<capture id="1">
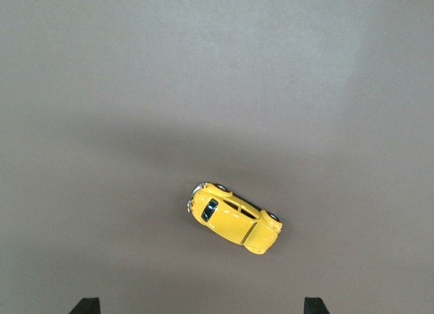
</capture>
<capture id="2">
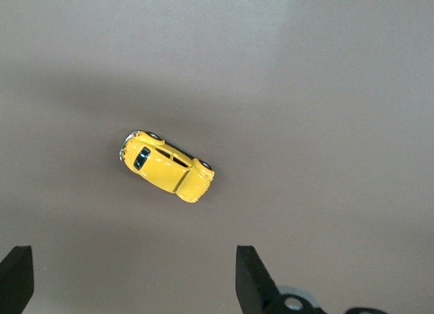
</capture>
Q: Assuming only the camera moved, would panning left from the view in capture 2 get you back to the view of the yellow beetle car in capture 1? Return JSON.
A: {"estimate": "yes"}
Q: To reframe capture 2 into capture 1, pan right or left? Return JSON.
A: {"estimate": "left"}
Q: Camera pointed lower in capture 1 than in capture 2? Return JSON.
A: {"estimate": "no"}
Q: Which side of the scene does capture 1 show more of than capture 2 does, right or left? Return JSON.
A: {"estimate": "left"}
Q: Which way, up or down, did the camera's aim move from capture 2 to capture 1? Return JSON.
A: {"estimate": "up"}
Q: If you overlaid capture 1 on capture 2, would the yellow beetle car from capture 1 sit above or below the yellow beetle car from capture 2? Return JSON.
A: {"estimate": "below"}
